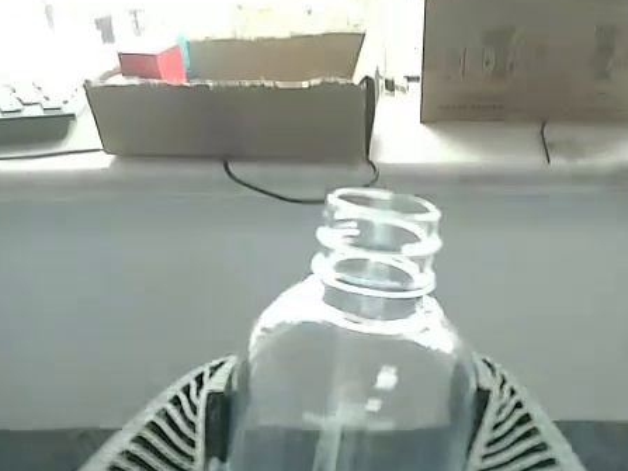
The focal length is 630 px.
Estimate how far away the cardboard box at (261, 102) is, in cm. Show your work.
Real span ≈ 18.2 cm
Edges: (93, 112), (375, 96)
Apparent span = √((375 - 93)² + (112 - 96)²) = 282 px
Distance from the camera = focal length · real span / apparent span = 630 · 18.2 / 282 = 40.7 cm
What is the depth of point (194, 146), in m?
0.419
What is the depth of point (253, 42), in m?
0.469
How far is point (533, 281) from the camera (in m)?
0.496
